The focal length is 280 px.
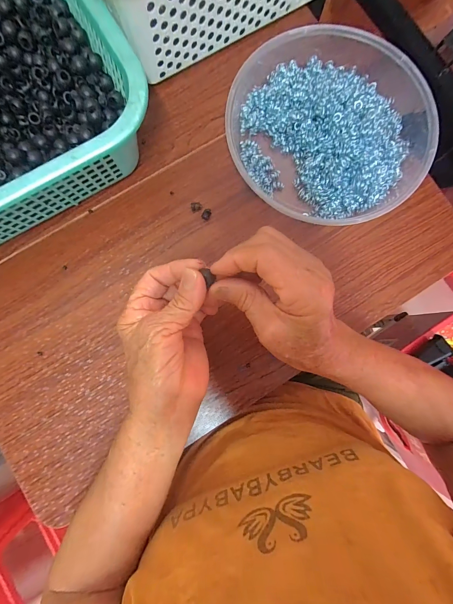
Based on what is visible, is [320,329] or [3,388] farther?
[3,388]

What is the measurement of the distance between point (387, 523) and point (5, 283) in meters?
0.414

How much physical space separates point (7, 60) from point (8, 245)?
0.189 metres

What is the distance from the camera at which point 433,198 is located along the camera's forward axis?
0.338 meters

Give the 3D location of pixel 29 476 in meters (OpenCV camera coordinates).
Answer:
(-0.207, 0.183, 0.295)

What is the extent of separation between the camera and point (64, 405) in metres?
0.306

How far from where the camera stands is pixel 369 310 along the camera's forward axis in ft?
1.065

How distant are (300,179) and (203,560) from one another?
364 millimetres

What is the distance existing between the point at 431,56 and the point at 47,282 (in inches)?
23.17

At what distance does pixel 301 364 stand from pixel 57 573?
0.852 ft

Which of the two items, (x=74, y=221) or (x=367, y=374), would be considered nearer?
(x=367, y=374)

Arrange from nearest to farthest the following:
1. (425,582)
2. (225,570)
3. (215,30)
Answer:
1. (425,582)
2. (225,570)
3. (215,30)

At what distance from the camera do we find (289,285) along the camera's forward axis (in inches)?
6.71

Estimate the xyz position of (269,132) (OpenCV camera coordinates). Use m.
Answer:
(0.051, -0.201, 0.334)

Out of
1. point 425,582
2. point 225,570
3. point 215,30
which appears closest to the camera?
point 425,582

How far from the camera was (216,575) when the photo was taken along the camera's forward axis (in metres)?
0.184

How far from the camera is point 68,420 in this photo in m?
0.304

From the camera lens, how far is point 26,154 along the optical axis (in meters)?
0.265

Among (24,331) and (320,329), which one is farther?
(24,331)

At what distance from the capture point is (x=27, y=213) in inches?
11.32

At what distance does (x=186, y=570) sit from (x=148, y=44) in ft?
1.524

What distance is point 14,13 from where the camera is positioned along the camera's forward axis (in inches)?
11.03

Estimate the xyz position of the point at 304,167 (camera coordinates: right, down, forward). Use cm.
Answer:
(9.1, -15.5, 32.6)
